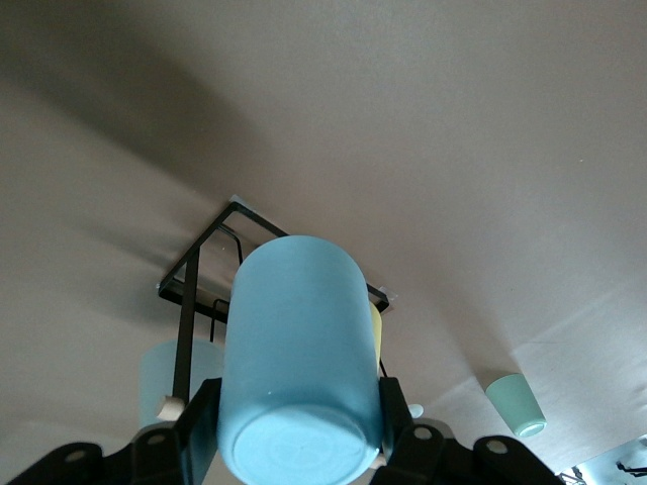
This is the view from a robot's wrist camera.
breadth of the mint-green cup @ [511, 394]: 6.0 cm
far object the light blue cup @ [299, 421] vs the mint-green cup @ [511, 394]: the mint-green cup
